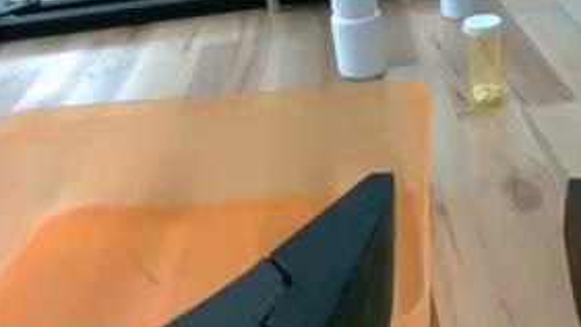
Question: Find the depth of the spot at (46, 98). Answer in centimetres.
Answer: 64.1 centimetres.

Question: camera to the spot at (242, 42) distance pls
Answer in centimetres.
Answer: 67.5 centimetres.

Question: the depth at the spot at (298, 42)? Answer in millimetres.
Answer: 650 millimetres.

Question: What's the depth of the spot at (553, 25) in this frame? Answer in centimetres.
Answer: 58.1 centimetres.

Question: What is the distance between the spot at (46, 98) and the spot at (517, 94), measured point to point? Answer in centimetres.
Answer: 41.2 centimetres.

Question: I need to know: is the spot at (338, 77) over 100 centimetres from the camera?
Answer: Nope.

